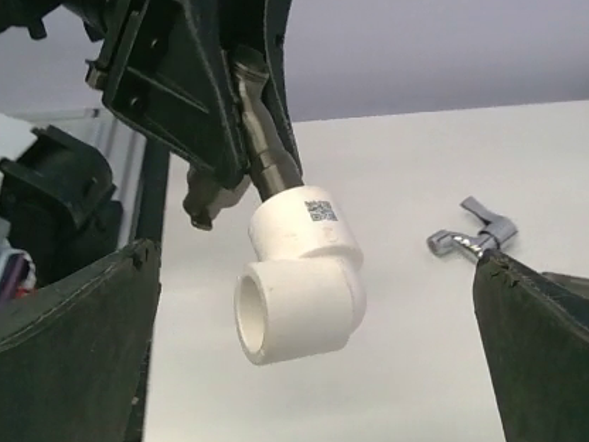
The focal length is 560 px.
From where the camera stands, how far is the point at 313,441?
428mm

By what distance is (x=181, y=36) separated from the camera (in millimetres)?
256

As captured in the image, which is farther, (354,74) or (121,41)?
(354,74)

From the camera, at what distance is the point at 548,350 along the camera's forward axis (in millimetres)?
98

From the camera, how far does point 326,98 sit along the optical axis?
81.1cm

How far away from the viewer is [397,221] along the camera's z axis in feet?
1.972

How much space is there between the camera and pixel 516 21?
0.752 metres

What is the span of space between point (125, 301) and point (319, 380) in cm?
36.2

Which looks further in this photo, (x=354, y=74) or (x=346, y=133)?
(x=354, y=74)

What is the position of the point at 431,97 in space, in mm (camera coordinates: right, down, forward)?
(208, -188, 825)

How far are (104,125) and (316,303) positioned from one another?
0.651m

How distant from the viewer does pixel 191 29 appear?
24.1 centimetres

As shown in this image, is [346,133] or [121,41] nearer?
[121,41]

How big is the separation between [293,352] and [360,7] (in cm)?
63.6

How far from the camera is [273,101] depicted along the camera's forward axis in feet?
0.884

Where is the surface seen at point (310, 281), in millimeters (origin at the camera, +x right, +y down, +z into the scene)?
(6, 20, 185)

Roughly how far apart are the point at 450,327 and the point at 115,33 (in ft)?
1.227

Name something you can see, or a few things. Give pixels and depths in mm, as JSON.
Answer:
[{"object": "shiny silver faucet", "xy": [470, 234], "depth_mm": 581}, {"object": "white elbow fitting", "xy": [300, 276], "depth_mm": 185}]
